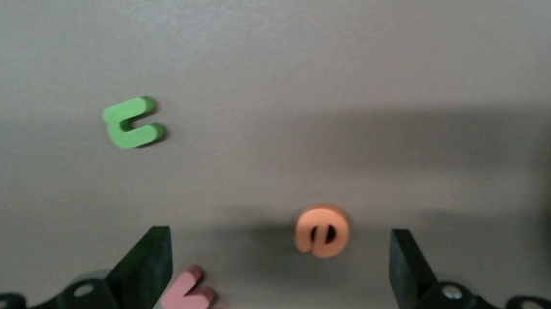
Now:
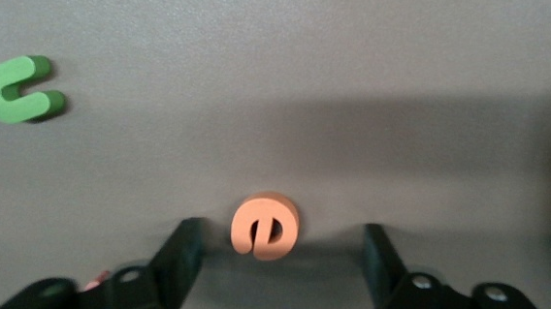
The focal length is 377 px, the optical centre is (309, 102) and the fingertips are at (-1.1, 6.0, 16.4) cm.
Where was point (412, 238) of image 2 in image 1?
[438, 236]
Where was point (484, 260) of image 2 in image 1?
[495, 254]
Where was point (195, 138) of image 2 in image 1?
[262, 153]
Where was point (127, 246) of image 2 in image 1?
[221, 246]
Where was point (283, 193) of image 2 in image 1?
[335, 203]
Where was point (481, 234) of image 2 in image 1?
[493, 232]
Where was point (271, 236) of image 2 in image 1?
[327, 238]
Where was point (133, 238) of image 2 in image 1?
[223, 240]
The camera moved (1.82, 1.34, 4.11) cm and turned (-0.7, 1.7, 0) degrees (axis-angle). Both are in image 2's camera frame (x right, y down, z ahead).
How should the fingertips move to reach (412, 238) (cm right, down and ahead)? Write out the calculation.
Same point in image 1: (438, 236)
Lens distortion: small, but there's too little parallax to triangulate reliably
Depth by eye ≈ 14.7 cm
Right of the camera = (x - centre x) · depth / focal length = (412 - 309) · 14.7 / 377 = 4.0 cm
Down from the camera = (y - centre y) · depth / focal length = (238 - 102) · 14.7 / 377 = 5.3 cm
Offset = (right, down, depth) - fingertips = (4.0, 5.3, 14.7) - (-1.1, 6.0, 16.4) = (5.1, -0.7, -1.7) cm
Between the fingers? no
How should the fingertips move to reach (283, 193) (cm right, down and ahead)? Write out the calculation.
Same point in image 1: (335, 203)
Lens distortion: small
Without the rotation = (335, 203) rotated by (0.7, -1.7, 0) degrees = (324, 198)
Parallax in x = 324 - 283 = 41 px
Pixels from centre = 324 - 309 = 15 px
Depth = (focal length · move right - pixels from centre · move ahead) / parallax = (377 · 1.82 - 15 · 4.11) / 41 = (686.14 - 61.65) / 41 = 624.49 / 41 = 15.2 cm
Right of the camera = (x - centre x) · depth / focal length = (283 - 309) · 15.2 / 377 = -1.0 cm
Down from the camera = (y - centre y) · depth / focal length = (193 - 102) · 15.2 / 377 = 3.7 cm
Offset = (right, down, depth) - fingertips = (-1.0, 3.7, 15.2) - (-1.1, 6.0, 16.4) = (0.1, -2.3, -1.2) cm
Between the fingers? no
